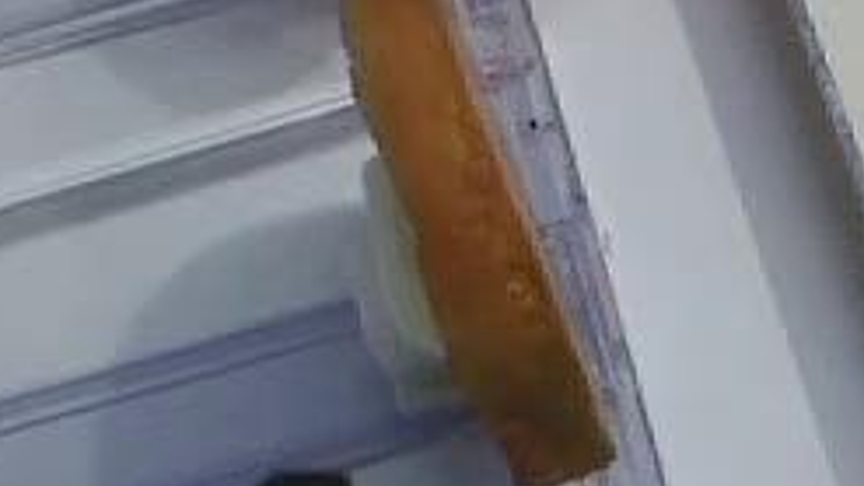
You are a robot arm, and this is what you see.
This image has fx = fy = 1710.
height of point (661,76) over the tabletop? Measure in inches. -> 0.0 in.
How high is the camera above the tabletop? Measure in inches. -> 13.3 in.
